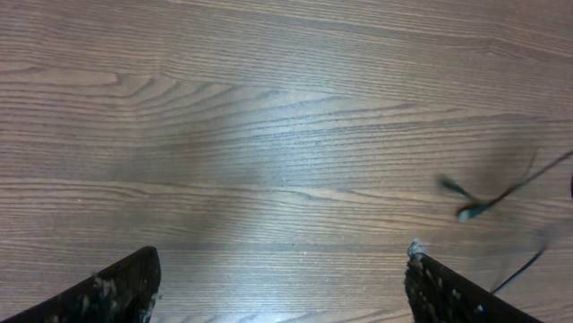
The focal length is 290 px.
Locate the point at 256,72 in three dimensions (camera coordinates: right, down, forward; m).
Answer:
(-0.038, -0.110, 0.355)

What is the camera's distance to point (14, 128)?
31.4 cm

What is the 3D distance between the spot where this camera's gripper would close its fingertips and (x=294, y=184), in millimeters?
274

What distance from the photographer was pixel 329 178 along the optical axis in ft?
1.234

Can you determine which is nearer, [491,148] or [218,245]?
[218,245]

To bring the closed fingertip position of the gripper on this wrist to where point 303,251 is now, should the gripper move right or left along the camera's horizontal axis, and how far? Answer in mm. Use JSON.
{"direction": "right", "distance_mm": 23}

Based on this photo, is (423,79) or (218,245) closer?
(218,245)

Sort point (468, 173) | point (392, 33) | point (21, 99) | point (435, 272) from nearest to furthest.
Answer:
1. point (435, 272)
2. point (21, 99)
3. point (392, 33)
4. point (468, 173)

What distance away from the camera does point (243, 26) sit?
0.351 m

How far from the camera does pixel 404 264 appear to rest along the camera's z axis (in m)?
0.400

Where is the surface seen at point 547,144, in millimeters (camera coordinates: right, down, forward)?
(390, -27, 430)

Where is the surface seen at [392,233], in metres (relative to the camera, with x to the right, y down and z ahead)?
(0.143, 0.097, 0.395)

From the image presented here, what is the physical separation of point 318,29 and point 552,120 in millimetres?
379

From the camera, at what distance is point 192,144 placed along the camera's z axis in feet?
1.136

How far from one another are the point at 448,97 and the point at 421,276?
38.5 centimetres

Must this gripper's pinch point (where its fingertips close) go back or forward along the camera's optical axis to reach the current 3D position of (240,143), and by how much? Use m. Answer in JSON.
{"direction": "forward", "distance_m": 0.260}

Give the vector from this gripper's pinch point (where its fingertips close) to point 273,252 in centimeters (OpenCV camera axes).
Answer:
(-1.6, 8.1, 27.3)

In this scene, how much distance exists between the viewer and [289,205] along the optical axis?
369 millimetres

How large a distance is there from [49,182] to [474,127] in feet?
1.780

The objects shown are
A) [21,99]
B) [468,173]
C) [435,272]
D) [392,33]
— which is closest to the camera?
[435,272]

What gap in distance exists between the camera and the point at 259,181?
36.1 centimetres

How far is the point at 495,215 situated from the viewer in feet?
1.381

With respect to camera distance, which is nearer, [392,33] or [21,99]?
[21,99]

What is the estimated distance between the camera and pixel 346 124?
1.237ft

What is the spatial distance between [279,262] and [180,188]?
0.504 feet

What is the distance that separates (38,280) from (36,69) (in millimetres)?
235

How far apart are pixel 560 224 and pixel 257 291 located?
46.8 cm
